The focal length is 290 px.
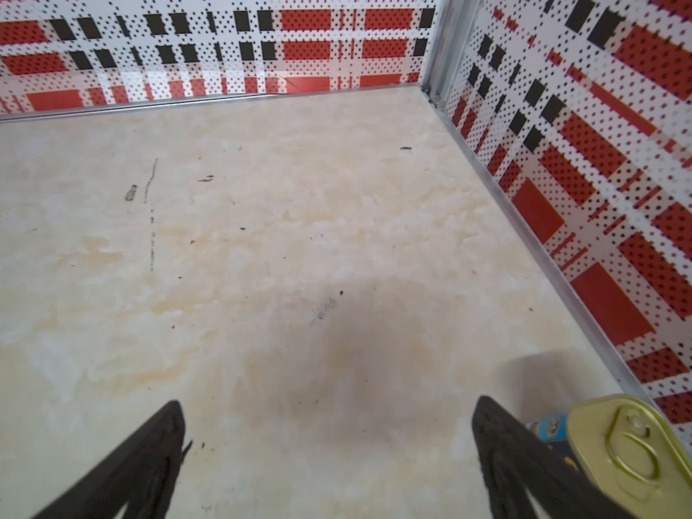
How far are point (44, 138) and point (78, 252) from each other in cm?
19.0

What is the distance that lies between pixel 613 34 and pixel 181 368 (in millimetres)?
426

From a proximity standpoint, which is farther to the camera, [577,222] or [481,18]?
[481,18]

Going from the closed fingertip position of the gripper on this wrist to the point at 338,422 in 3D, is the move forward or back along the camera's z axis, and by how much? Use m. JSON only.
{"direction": "forward", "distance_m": 0.101}

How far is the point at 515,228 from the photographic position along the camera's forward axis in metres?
0.307

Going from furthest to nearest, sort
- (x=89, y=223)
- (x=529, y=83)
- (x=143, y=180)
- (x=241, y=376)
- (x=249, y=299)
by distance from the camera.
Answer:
(x=529, y=83), (x=143, y=180), (x=89, y=223), (x=249, y=299), (x=241, y=376)

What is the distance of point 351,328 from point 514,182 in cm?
28.8

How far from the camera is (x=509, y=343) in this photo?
9.34 inches

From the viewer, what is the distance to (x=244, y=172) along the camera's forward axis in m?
0.312

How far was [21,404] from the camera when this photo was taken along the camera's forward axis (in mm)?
181

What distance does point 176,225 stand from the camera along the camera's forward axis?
0.268m

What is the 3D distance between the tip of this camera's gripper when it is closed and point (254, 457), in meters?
0.121

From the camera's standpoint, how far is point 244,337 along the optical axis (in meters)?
0.219

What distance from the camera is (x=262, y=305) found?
23.4cm

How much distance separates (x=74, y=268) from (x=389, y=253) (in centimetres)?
27.8

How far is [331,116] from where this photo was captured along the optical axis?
14.92 inches

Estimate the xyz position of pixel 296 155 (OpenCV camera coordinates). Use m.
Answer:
(-0.059, -0.114, 0.334)

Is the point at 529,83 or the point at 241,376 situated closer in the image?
the point at 241,376

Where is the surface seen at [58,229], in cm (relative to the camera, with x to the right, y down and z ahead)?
(-27.1, -2.6, 25.3)

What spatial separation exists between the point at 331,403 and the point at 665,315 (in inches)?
10.91

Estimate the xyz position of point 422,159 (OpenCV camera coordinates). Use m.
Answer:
(0.088, -0.109, 0.344)

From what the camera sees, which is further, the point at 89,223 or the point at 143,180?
the point at 143,180

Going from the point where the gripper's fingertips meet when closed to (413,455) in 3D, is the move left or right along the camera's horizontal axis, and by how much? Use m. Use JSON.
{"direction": "right", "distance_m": 0.050}

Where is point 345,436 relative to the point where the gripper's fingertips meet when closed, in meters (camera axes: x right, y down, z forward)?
(0.007, 0.059, 0.098)

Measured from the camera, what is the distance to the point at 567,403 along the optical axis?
21.7 cm

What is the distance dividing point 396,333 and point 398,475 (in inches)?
3.37

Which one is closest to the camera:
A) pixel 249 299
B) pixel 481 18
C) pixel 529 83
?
pixel 249 299
